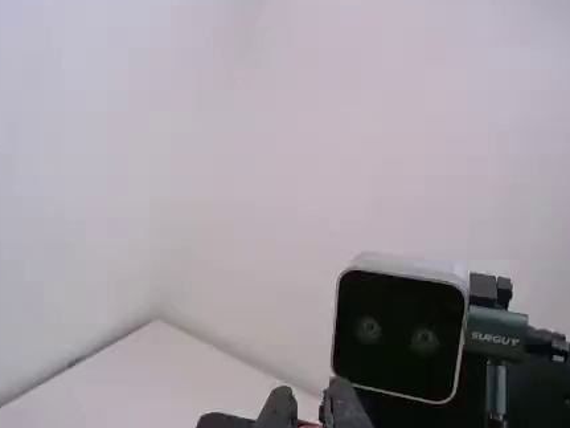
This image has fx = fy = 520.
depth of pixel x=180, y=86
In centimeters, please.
80.6 centimeters

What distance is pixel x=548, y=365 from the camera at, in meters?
0.229 meters

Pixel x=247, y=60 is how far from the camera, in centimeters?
93.9 centimeters

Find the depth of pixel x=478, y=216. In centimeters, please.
85.7 centimeters

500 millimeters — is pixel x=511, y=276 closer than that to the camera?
No

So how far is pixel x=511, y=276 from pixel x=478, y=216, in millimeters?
115 millimeters

